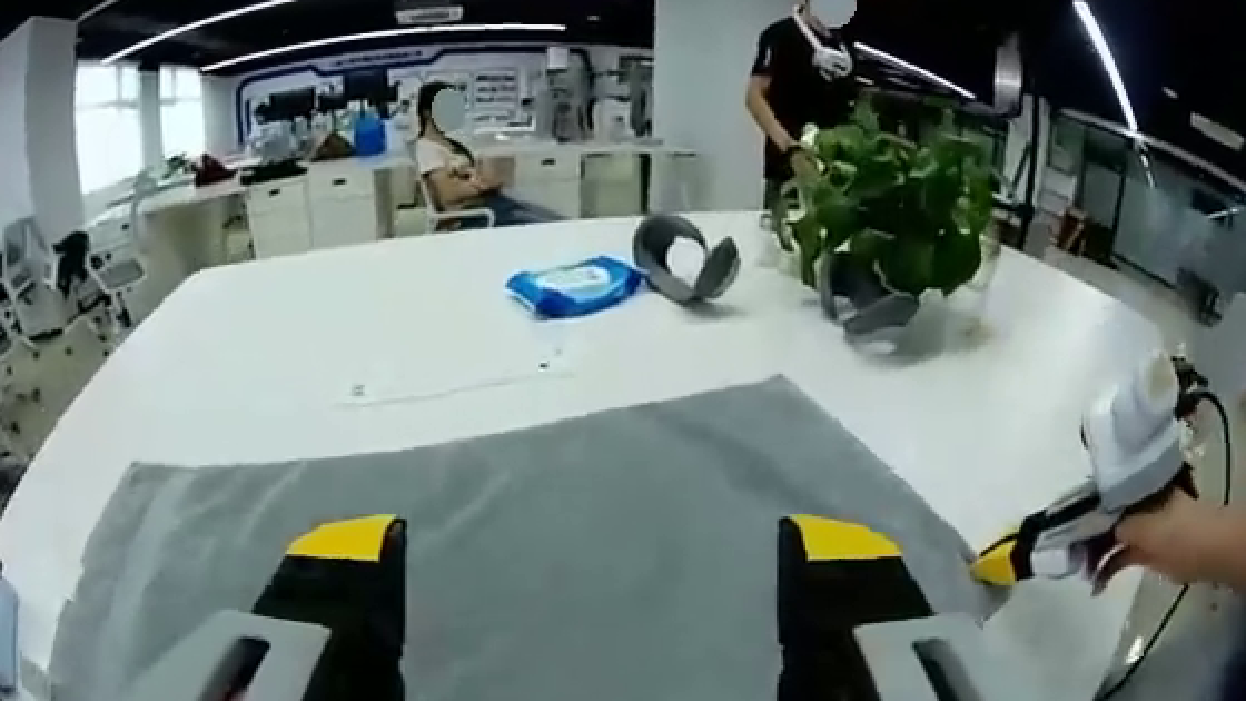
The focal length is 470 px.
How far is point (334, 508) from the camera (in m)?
0.294
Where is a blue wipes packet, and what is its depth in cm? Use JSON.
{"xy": [586, 288], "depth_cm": 65.3}
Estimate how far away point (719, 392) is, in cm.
46.9
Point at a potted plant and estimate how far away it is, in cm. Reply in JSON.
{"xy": [886, 232], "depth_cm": 58.2}
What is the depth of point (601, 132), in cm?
354.8
